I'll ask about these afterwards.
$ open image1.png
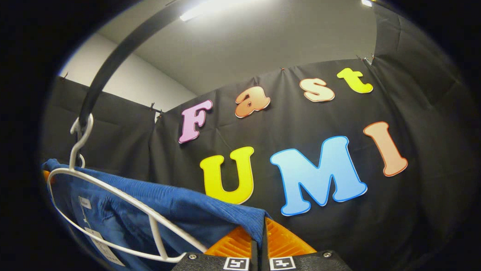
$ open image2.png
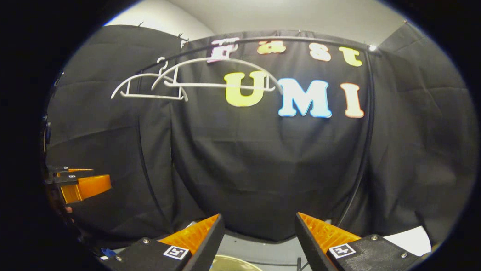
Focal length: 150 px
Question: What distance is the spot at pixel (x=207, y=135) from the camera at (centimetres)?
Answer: about 109.1 centimeters

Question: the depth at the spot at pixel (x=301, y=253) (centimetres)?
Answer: about 71.8 centimeters

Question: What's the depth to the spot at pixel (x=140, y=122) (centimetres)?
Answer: about 97.2 centimeters

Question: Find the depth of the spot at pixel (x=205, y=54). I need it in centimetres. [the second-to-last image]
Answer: about 193.7 centimeters

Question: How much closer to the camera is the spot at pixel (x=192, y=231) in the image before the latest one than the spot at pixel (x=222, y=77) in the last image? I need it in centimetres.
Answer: 99.6 centimeters

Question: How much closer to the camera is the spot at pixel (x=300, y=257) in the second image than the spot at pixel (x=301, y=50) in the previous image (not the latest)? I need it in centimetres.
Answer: 127.9 centimeters

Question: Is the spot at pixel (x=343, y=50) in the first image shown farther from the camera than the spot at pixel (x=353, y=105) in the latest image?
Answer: yes

